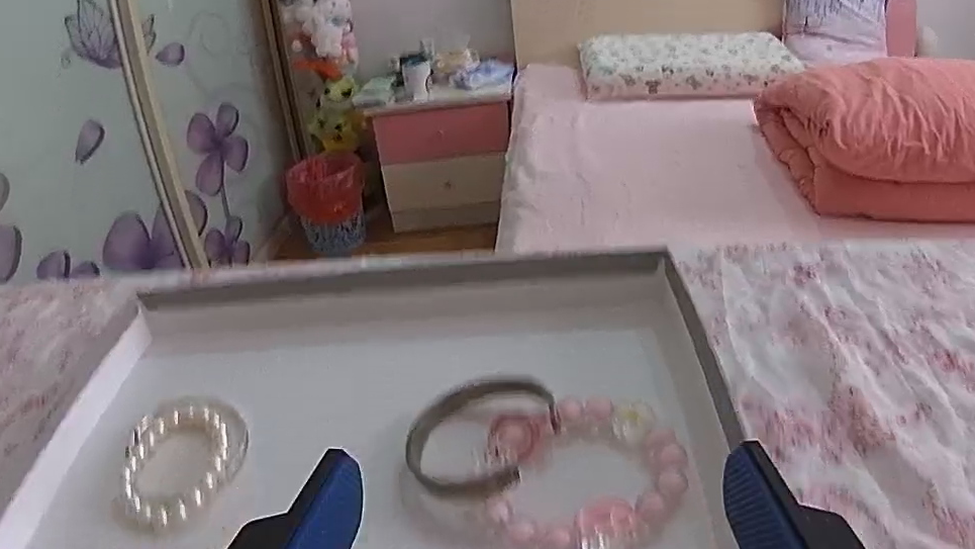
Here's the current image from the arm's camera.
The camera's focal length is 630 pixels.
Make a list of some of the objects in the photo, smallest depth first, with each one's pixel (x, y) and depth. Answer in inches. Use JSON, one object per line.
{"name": "silver bangle", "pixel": [226, 432], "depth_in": 10.5}
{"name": "silver ring", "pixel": [449, 404], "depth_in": 10.6}
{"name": "floral pillow", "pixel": [723, 65], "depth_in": 63.9}
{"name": "red trash can", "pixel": [324, 190], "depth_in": 73.0}
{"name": "pink nightstand", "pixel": [442, 156], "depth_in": 75.5}

